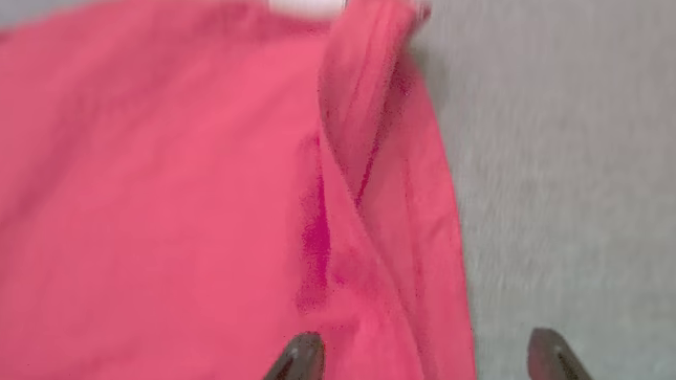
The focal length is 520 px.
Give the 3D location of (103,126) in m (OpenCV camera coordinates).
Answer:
(-0.079, -0.020, 0.197)

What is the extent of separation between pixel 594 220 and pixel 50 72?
197 mm

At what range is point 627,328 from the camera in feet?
0.440

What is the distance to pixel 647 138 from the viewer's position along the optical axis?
0.556 ft

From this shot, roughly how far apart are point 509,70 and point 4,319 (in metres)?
0.186

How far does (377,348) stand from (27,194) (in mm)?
129

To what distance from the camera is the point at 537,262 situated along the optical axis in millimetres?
150

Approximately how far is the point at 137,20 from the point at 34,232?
0.083 meters

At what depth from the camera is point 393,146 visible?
179 millimetres

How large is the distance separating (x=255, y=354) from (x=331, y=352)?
0.81 inches

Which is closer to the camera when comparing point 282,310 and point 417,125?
point 282,310

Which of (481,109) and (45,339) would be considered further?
(481,109)

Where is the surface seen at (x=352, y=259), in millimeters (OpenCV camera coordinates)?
(4, 19, 141)

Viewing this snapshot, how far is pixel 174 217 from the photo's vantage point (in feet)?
0.569

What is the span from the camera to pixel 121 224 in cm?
17.7

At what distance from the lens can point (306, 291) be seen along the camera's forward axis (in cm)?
14.7

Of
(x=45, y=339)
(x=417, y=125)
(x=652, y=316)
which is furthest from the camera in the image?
(x=417, y=125)

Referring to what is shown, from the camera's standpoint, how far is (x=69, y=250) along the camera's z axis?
6.90 inches

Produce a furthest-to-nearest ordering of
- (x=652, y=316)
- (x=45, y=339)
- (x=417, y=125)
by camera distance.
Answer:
(x=417, y=125) → (x=45, y=339) → (x=652, y=316)

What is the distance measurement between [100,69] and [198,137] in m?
0.048

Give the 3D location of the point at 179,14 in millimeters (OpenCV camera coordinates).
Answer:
(-54, -60, 208)

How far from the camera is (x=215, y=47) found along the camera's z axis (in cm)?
20.4

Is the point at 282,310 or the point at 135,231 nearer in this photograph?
the point at 282,310
